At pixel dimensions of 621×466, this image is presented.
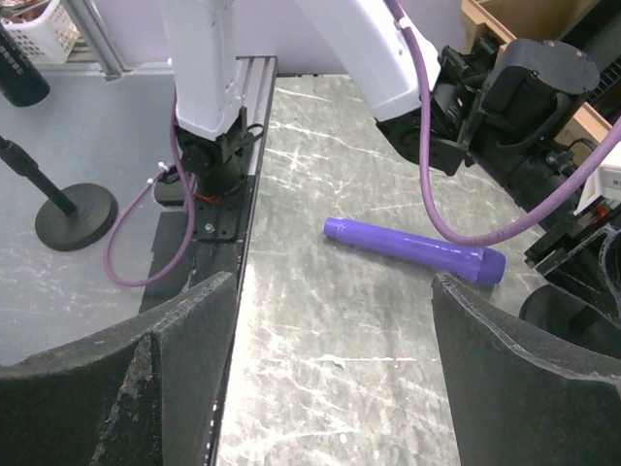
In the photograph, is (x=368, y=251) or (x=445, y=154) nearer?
(x=445, y=154)

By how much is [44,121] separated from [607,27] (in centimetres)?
90.1

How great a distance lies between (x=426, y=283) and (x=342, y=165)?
0.750 ft

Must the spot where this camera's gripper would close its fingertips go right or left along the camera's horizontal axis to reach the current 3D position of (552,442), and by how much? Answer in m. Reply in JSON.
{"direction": "right", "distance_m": 0.028}

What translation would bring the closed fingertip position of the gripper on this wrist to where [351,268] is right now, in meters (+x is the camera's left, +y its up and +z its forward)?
(-0.047, -0.029, 0.405)

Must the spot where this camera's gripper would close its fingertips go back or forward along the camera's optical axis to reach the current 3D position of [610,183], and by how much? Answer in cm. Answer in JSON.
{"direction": "forward", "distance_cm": 11.1}

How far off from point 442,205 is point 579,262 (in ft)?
0.88

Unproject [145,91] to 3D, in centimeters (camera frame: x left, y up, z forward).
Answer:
(29.4, 25.2, 77.6)

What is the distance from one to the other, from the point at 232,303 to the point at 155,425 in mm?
61

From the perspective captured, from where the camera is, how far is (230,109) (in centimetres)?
48.6

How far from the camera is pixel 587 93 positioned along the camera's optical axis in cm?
28.3

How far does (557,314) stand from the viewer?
44.6 cm

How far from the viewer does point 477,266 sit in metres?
0.49

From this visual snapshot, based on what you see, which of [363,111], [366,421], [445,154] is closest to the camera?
[445,154]

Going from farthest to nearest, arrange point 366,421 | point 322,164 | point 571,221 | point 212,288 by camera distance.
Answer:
point 322,164 → point 366,421 → point 571,221 → point 212,288

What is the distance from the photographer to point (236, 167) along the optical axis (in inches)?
23.62

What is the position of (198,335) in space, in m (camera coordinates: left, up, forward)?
(0.030, -0.028, 0.117)

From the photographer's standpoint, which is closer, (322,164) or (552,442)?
(552,442)

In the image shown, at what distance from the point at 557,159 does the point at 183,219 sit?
1.575ft

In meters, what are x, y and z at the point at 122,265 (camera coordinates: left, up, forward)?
(0.251, -0.044, 0.589)

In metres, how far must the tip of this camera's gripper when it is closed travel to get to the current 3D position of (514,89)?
0.24

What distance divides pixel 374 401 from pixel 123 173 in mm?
502

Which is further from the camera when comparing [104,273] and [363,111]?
[363,111]

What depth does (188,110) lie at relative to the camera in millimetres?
476

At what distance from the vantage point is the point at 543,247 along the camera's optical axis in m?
0.34

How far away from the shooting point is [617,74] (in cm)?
49.8

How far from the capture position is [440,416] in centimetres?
44.8
